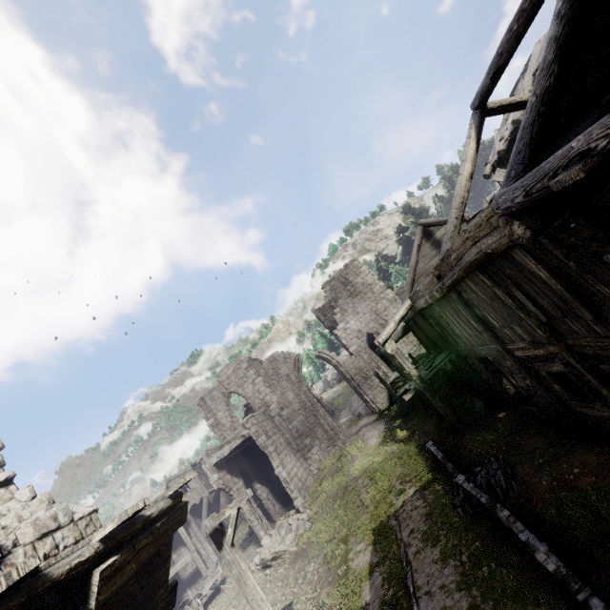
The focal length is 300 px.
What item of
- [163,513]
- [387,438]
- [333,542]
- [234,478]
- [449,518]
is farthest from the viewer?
[234,478]

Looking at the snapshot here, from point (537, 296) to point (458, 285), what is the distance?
9.23ft

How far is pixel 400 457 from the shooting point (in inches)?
581

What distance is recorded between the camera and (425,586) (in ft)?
24.8

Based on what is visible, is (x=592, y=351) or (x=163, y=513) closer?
(x=592, y=351)

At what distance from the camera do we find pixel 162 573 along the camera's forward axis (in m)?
6.22

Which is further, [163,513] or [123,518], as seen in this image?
[163,513]

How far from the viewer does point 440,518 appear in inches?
362

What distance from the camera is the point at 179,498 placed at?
6.86 m

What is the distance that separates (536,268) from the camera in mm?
5324

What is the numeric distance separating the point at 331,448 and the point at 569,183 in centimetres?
2412

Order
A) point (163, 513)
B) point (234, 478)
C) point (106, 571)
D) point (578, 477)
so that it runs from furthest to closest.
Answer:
point (234, 478) > point (578, 477) > point (163, 513) > point (106, 571)

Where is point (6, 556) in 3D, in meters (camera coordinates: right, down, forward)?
(-5.22, 4.39, 5.33)

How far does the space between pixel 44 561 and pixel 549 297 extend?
35.0ft

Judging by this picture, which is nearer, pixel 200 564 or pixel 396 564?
pixel 396 564

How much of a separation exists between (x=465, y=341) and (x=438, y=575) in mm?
7114

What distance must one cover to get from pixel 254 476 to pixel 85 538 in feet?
58.0

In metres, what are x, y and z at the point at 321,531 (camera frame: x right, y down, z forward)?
(0.78, 10.56, 14.23)

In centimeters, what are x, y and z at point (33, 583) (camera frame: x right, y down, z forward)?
(-323, 332, 363)

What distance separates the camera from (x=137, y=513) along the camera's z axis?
5449 mm

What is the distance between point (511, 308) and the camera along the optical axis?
7090mm

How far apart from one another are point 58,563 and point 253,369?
2201 cm

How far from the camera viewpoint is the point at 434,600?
23.2 ft
